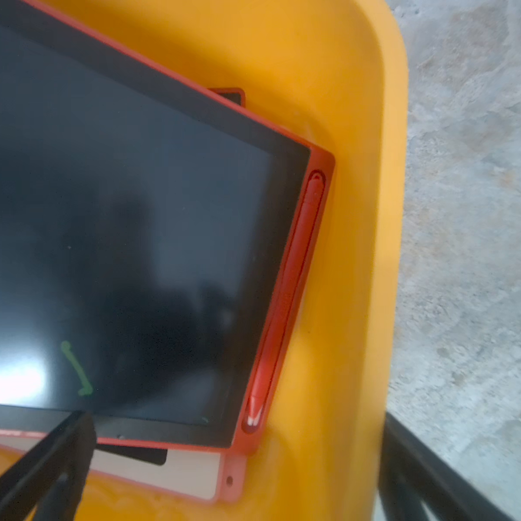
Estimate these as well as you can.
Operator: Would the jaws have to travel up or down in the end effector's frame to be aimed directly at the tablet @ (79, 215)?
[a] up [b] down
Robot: [a] up
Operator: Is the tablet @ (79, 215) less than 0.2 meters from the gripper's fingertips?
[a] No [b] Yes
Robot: [b] Yes
